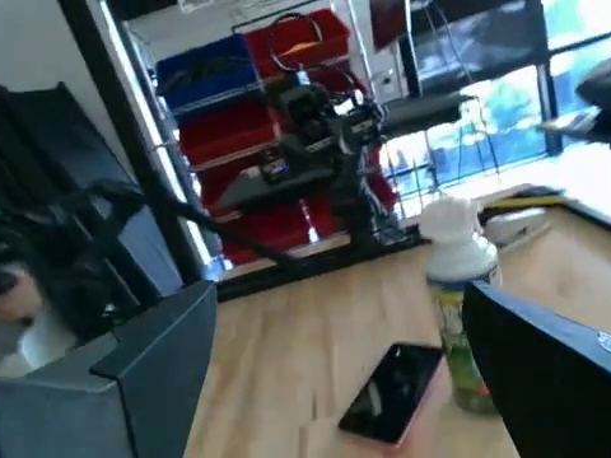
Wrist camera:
- Estimate how far from the lens point (204, 127) is. Use feet.
- 8.2 ft
- How far away from the viewer does point (507, 124) sit? Use feet.
- 11.5 ft
- I'd like the distance from the camera to point (424, 384). Use feet.
- 1.5 ft
- Give an estimate of the distance between point (533, 41) and point (256, 115). Use feet.
- 8.5 ft
- I want to know how far point (334, 256) is from the camera. Use feet.
- 2.7 ft
